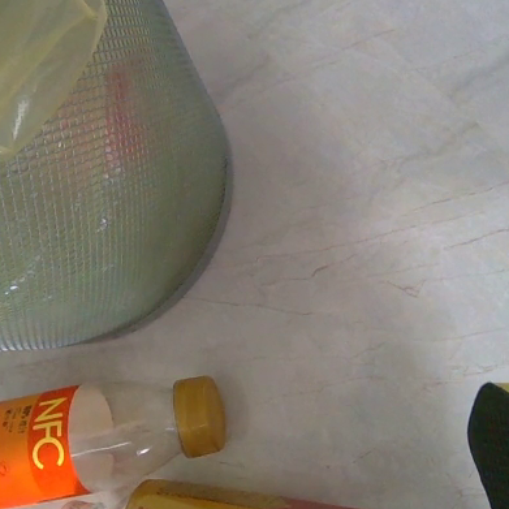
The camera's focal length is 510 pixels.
(1) I need the gripper to get away from the orange NFC bottle. In the image, should it go down or up?
Solution: up
(2) Which sideways direction should the gripper take to line up with the orange label?
Solution: left
(3) is the orange NFC bottle on the right of the claw?
Solution: no
